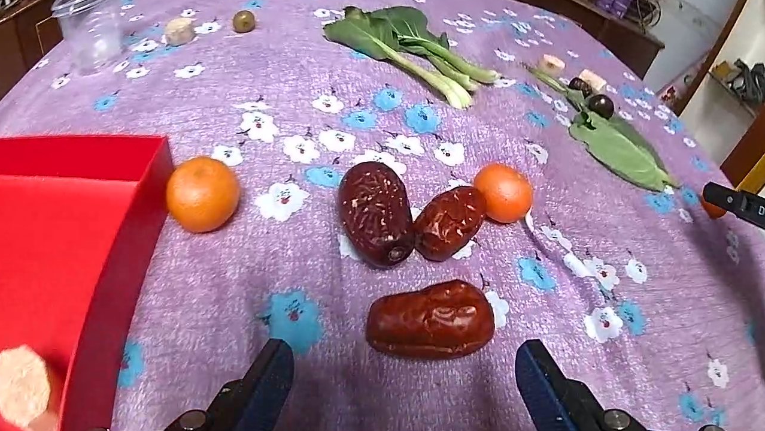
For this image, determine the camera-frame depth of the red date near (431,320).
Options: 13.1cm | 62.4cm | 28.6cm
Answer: 13.1cm
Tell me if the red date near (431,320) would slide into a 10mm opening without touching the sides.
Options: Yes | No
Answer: No
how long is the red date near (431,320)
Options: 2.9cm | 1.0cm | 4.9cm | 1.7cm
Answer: 4.9cm
